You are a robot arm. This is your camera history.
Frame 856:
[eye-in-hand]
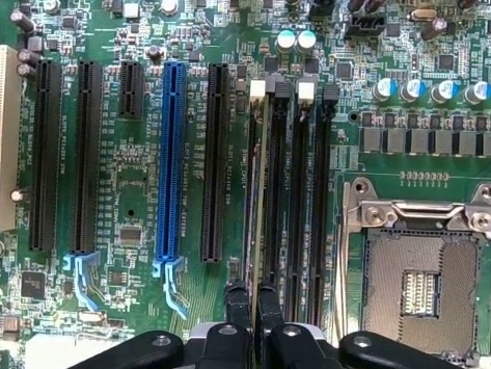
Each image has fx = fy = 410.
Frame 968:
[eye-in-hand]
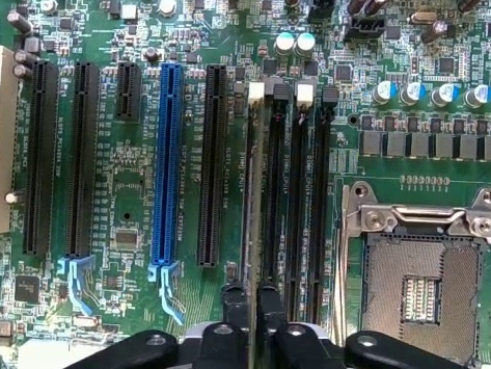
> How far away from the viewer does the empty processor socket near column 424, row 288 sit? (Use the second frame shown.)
18.7 centimetres
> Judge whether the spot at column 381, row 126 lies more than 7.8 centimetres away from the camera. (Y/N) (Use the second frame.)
Y
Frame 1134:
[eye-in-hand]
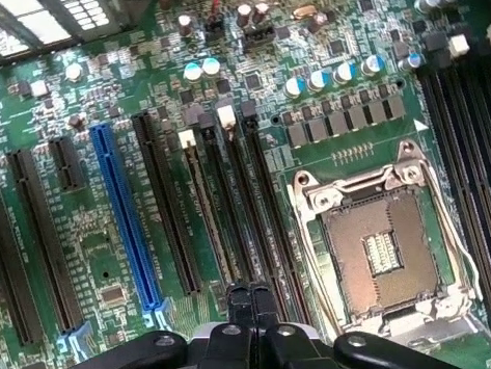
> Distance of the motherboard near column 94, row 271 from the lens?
19.6 centimetres
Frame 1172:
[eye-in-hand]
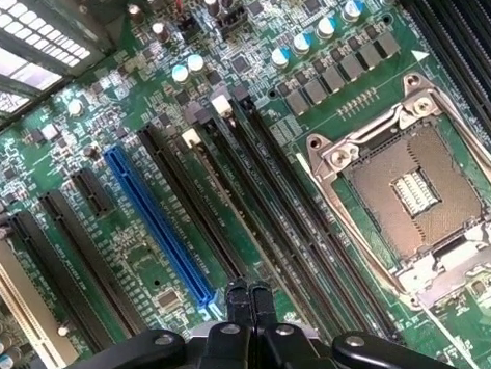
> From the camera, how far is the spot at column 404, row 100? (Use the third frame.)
21.2 centimetres
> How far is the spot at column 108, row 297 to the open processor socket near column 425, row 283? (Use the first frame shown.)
14.7 centimetres
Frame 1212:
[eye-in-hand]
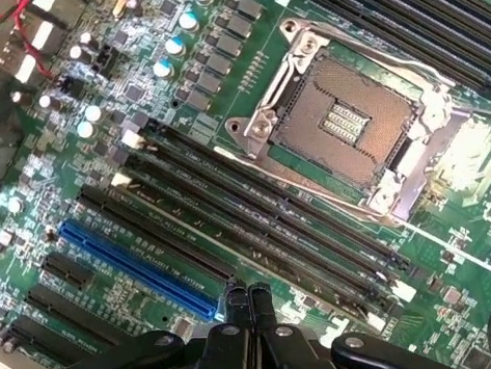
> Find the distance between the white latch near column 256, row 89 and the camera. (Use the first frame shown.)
17.4 centimetres
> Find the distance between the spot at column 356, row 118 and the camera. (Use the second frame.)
19.0 centimetres
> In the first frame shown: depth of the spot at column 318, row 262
18.9 centimetres
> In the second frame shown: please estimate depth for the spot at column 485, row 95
18.1 centimetres
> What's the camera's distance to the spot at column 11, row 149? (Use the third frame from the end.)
19.0 centimetres
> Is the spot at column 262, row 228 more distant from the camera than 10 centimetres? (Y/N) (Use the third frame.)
Y
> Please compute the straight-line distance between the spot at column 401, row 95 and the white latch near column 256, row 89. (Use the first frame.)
6.9 centimetres
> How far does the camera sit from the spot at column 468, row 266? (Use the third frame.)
21.6 centimetres
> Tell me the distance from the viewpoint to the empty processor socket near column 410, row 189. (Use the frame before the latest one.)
20.7 centimetres
